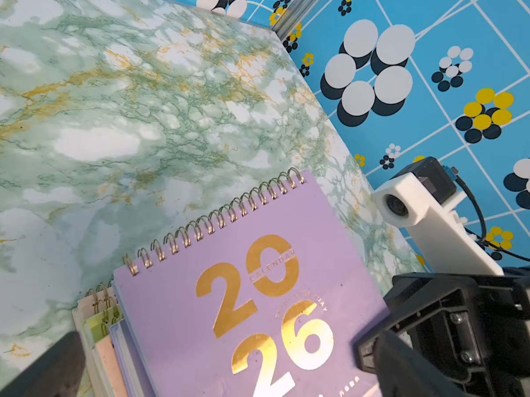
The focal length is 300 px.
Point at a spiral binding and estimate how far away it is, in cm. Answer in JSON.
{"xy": [237, 206], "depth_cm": 20.4}
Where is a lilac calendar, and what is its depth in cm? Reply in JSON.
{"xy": [249, 308], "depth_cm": 18.5}
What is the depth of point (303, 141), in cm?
57.9
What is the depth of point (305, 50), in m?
0.819
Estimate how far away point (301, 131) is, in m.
0.597
